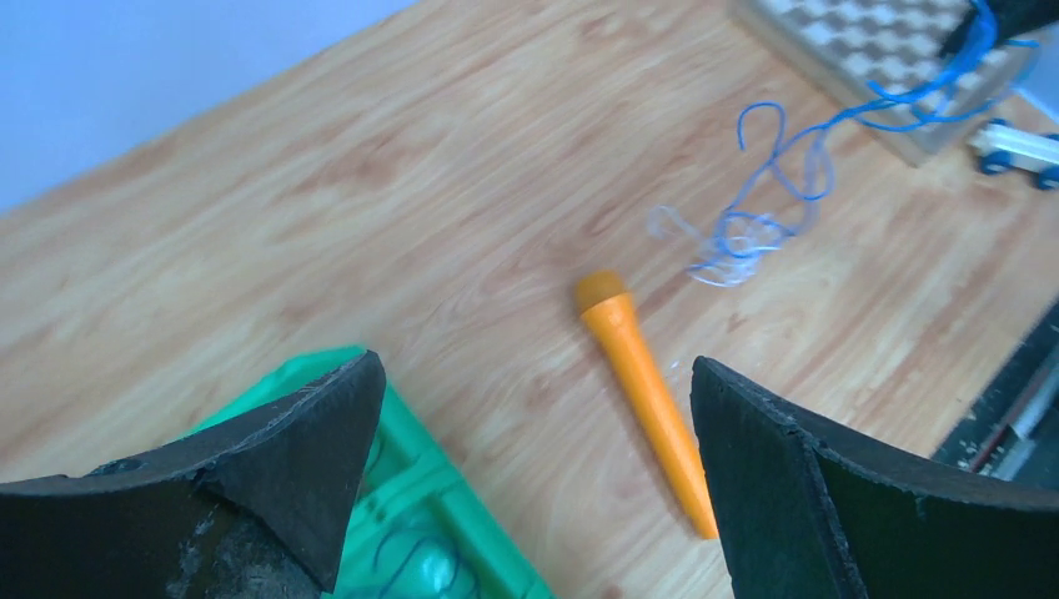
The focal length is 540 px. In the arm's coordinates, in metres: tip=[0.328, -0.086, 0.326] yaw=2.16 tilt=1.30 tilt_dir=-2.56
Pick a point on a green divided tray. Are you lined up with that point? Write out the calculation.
Green divided tray: pixel (428, 543)
Going straight down, the gripper lands at: (514, 478)
Gap right in the picture ≈ -0.064 m
Gap up in the picture ≈ -0.051 m
Picture right, in the arm's axes = (cos(yaw), sin(yaw)) = (cos(2.16), sin(2.16)) = (-0.556, 0.831)
Picture up, in the arm's axes = (-sin(yaw), cos(yaw)) = (-0.831, -0.556)
Move = gap right · picture right + gap up · picture up = -0.064 · (-0.556, 0.831) + (-0.051) · (-0.831, -0.556) = (0.078, -0.025) m
Goal = tip + move = (0.328, -0.086) + (0.078, -0.025) = (0.406, -0.111) m
Distance to move = √(0.078² + (-0.025)²) = 0.082 m
Lined up (within 0.02 m)? 0.082 ≥ 0.02, so no
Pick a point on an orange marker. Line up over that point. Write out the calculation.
Orange marker: pixel (605, 300)
Going straight down, the gripper lands at: (514, 478)
Gap right in the picture ≈ 0.071 m
Gap up in the picture ≈ 0.139 m
Picture right, in the arm's axes = (cos(yaw), sin(yaw)) = (cos(2.16), sin(2.16)) = (-0.556, 0.831)
Picture up, in the arm's axes = (-sin(yaw), cos(yaw)) = (-0.831, -0.556)
Move = gap right · picture right + gap up · picture up = 0.071 · (-0.556, 0.831) + 0.139 · (-0.831, -0.556) = (-0.155, -0.018) m
Goal = tip + move = (0.328, -0.086) + (-0.155, -0.018) = (0.173, -0.104) m
Distance to move = √((-0.155)² + (-0.018)²) = 0.156 m
Lined up before moving (within 0.02 m)? 0.156 ≥ 0.02, so no
